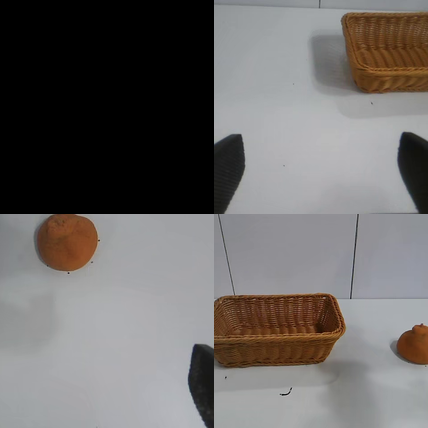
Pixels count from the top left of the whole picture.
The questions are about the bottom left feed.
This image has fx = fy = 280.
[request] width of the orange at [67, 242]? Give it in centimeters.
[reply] Something like 8.9 cm.
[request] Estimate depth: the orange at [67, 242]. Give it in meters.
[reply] 0.379 m.
